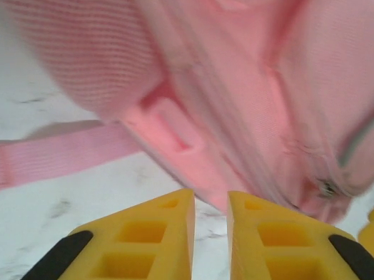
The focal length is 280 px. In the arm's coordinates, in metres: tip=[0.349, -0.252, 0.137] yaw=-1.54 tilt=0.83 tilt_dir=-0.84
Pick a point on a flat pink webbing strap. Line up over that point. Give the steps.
Flat pink webbing strap: at (53, 155)
Where the gripper would land: (98, 159)
Error right in the picture: about -0.028 m
Error up in the picture: about 0.005 m
Picture right, in the arm's axes = (cos(yaw), sin(yaw)) = (cos(-1.54), sin(-1.54)) = (0.031, -1.000)
Picture up, in the arm's axes = (-sin(yaw), cos(yaw)) = (1.000, 0.031)
Move = error right * picture right + error up * picture up = -0.028 * (0.031, -1.000) + 0.005 * (1.000, 0.031) = (0.004, 0.028) m
Goal = tip + move = (0.349, -0.252) + (0.004, 0.028) = (0.353, -0.224) m
Length of the move = sqrt(0.004^2 + 0.028^2) = 0.028 m
Lined up before moving (within 0.02 m)? 0.028 >= 0.02, so no
